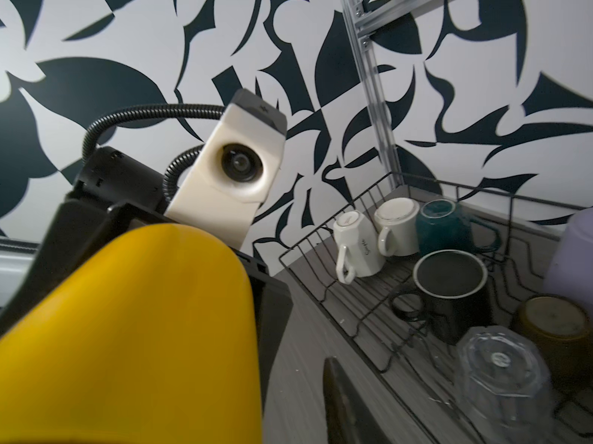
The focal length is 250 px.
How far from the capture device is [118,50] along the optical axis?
1.540ft

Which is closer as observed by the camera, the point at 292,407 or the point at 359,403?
the point at 359,403

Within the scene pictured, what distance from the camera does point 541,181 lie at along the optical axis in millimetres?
466

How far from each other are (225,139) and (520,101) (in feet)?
1.759

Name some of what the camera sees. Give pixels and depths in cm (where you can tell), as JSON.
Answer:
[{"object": "black mug", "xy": [447, 285], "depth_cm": 31.5}, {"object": "cream mug", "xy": [396, 227], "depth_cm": 47.7}, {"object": "teal mug", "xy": [439, 227], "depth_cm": 38.6}, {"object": "clear glass", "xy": [505, 375]}, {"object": "olive-brown glass", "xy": [556, 328]}, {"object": "lettered white mug", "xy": [360, 251], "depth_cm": 47.9}]

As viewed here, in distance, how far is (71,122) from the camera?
46.9 cm

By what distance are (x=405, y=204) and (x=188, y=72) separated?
1.674 feet

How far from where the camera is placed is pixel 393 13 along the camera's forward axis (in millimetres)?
513

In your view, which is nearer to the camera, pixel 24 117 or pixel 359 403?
pixel 359 403

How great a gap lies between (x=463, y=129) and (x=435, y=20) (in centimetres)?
19.8

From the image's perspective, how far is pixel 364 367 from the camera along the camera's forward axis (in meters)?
0.404

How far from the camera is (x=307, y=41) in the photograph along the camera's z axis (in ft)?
1.935

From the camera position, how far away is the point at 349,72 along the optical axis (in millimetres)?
649

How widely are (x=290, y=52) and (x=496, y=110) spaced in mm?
428

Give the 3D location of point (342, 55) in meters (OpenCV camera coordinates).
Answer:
(0.111, -0.381, 0.630)

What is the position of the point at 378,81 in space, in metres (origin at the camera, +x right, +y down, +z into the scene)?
(0.204, -0.332, 0.652)

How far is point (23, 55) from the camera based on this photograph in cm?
42.0

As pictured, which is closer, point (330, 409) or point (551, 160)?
point (330, 409)
